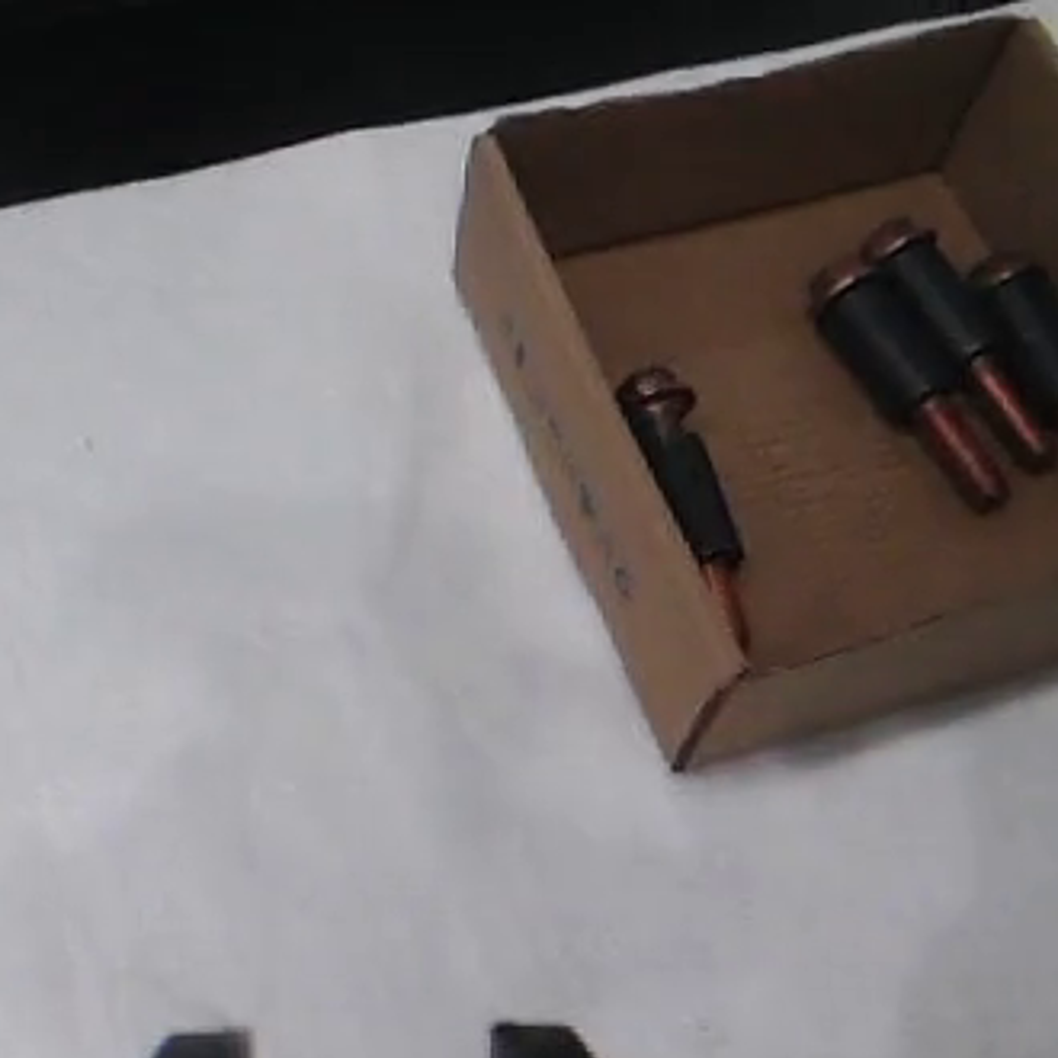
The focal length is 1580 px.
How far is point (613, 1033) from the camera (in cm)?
33.9
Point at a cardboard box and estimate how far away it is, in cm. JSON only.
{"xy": [655, 226], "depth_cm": 43.2}
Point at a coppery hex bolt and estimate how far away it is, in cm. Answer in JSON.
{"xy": [860, 312], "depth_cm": 41.3}
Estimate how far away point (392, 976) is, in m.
0.342
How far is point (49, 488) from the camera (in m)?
0.391
